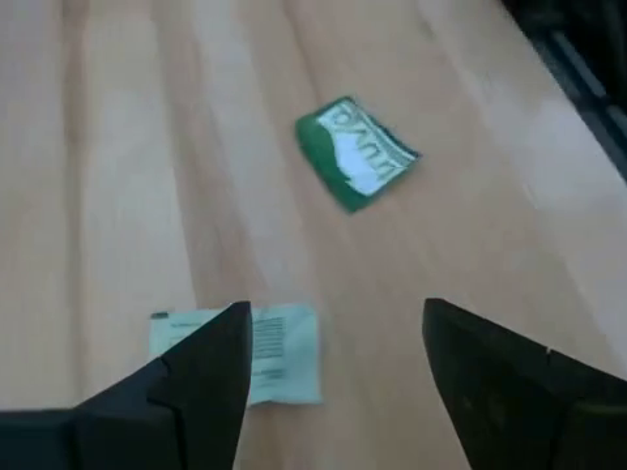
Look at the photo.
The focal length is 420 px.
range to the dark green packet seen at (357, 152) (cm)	18.6
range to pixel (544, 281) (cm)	16.6
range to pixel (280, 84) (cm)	20.7
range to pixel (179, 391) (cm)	6.1
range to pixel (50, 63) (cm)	21.0
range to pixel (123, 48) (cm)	21.6
